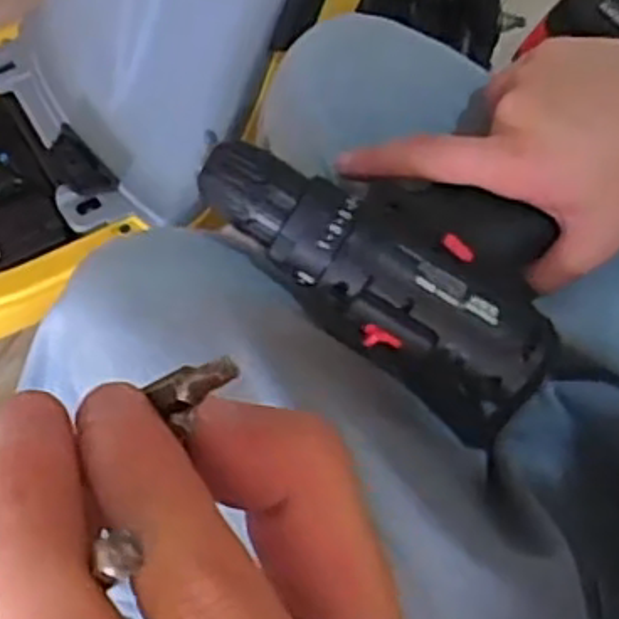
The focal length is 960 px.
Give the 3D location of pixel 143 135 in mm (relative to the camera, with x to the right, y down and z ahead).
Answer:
(-128, -132, 743)

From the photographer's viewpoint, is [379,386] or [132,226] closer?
[379,386]

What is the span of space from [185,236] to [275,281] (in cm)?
4.9

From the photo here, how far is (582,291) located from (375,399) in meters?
0.118

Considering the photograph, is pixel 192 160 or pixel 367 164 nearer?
pixel 367 164

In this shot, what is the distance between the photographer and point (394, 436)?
43.8cm

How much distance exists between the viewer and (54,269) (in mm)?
732

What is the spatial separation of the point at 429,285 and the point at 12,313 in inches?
15.95

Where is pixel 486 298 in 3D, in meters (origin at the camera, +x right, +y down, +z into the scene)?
(0.077, -0.004, 0.435)

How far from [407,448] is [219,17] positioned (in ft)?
1.218

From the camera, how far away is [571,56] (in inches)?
18.23

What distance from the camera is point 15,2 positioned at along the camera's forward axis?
1217mm

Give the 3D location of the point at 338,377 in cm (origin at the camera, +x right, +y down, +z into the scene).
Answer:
(1.3, 3.2, 44.5)

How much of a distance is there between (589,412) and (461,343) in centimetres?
10.2

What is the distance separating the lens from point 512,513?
0.464 meters

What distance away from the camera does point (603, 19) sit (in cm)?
48.2

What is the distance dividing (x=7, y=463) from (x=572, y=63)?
1.237ft

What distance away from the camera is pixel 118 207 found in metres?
0.749

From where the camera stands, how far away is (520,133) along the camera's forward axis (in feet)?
1.447

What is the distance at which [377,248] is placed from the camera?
433 mm

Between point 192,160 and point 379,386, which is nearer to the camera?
point 379,386
